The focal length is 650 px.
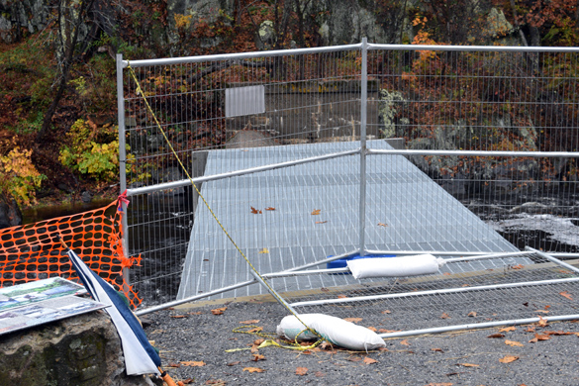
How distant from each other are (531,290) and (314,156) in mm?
2524

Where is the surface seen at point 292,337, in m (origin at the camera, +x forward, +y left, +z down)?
(5.18, -0.03, 1.14)

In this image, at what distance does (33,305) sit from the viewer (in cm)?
415

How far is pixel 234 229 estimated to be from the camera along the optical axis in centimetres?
696

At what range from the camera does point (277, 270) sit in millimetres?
6841

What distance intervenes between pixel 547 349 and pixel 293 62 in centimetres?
350

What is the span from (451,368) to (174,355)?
6.66 feet

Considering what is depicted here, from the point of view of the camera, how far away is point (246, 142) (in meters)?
6.33

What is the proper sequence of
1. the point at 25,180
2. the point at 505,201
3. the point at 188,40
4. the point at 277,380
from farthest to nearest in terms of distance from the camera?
the point at 188,40
the point at 25,180
the point at 505,201
the point at 277,380

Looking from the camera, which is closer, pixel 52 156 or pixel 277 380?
pixel 277 380

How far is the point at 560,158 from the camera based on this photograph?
7093 mm

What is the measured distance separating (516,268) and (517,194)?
0.80m

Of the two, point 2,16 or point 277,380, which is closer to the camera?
point 277,380

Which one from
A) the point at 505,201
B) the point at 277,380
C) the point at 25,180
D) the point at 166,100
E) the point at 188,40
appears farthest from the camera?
the point at 188,40

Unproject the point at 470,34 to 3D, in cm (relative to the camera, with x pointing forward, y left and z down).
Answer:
(1864, -530, -464)

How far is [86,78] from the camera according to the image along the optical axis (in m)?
18.7

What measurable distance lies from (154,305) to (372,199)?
10.3 ft

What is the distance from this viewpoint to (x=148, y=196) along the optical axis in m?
6.31

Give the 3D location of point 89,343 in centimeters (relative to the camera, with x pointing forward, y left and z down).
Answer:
(388, 116, 88)

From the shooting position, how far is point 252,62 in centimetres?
631

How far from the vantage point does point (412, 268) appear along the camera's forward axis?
21.3ft

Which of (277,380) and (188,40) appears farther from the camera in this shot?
(188,40)

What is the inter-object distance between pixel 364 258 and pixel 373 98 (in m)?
1.80
